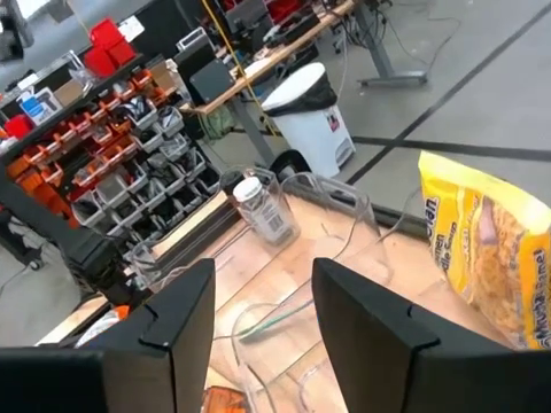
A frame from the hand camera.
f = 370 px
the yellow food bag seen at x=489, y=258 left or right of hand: right
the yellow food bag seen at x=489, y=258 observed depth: 26.7cm
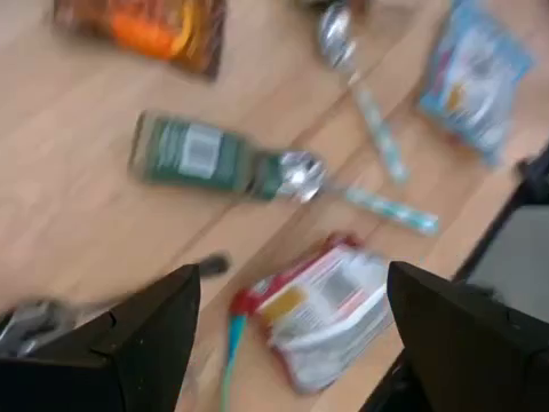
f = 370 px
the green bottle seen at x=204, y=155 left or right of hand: left
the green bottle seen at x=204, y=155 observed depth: 25.1cm
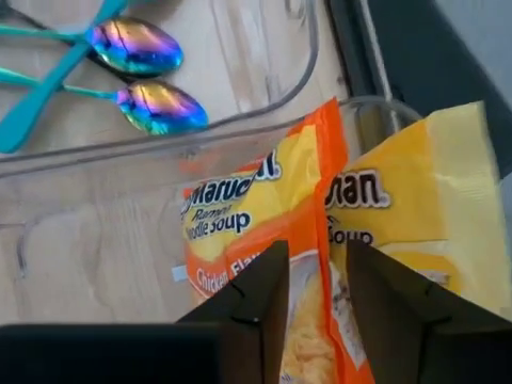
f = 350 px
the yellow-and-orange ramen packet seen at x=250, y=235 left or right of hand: left
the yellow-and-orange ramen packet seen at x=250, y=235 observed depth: 14.8cm
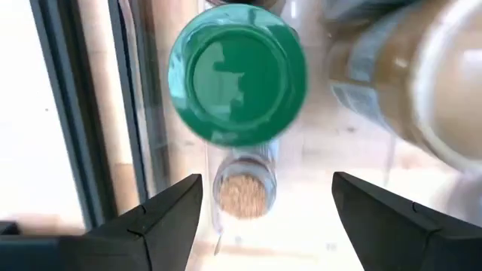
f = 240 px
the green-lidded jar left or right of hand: left
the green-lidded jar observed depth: 7.1cm
